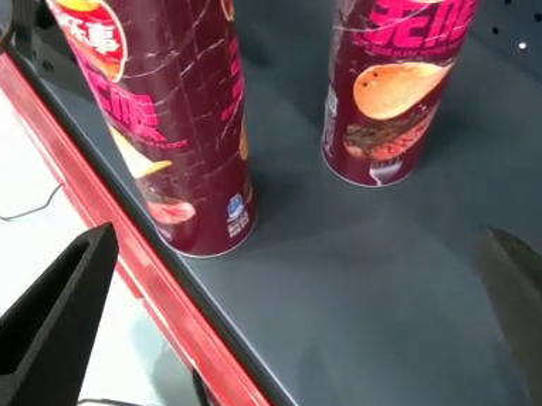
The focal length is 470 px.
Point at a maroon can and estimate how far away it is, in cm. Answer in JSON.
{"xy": [396, 36], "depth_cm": 19.4}
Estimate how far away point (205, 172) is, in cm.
21.1
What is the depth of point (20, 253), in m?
1.376
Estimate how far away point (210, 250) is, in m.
0.275
